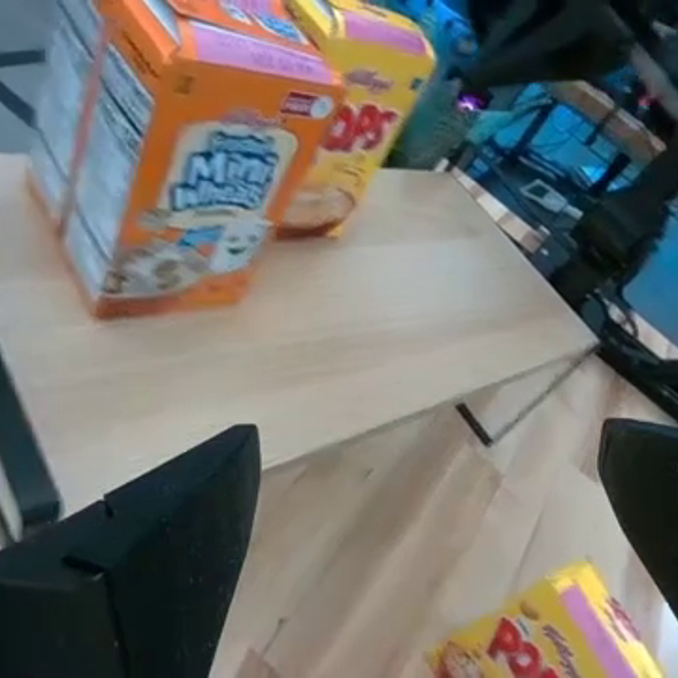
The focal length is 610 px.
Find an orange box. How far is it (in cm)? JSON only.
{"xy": [213, 96], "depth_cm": 19.8}
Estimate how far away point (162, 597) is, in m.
0.071
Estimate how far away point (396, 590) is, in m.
0.415
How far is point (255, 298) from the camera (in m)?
0.310
